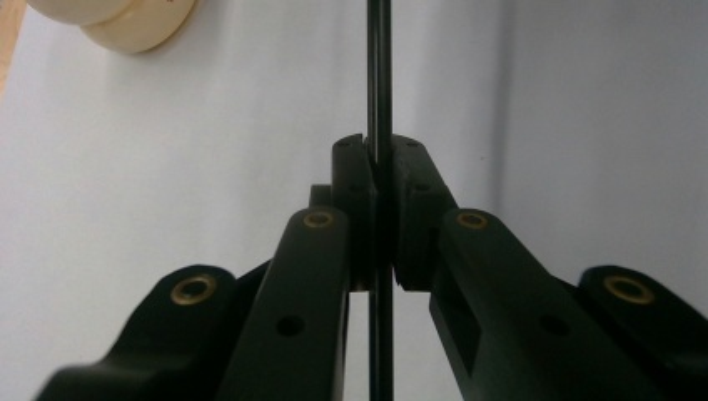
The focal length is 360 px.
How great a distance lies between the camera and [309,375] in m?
0.045

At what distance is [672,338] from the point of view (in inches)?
2.09

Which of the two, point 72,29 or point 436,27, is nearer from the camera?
point 436,27

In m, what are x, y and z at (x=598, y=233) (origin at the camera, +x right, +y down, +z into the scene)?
(0.098, 0.013, 0.144)

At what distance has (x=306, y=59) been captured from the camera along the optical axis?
0.208 meters

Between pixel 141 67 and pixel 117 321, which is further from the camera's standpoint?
pixel 141 67

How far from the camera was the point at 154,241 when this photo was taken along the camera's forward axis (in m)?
0.229

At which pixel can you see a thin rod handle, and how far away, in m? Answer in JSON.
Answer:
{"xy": [379, 76], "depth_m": 0.108}

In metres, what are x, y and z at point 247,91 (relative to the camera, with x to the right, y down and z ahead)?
(-0.065, -0.067, 0.220)

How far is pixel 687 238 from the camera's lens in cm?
13.3

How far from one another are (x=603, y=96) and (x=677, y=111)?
1.00 inches

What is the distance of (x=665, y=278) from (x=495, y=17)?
0.132m

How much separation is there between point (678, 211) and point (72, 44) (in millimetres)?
408

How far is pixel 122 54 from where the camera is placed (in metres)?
0.269

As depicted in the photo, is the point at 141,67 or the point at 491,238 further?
the point at 141,67

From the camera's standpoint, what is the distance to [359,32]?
19.8 cm

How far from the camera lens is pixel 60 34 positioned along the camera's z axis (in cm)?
30.2

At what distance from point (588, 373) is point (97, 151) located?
312 mm
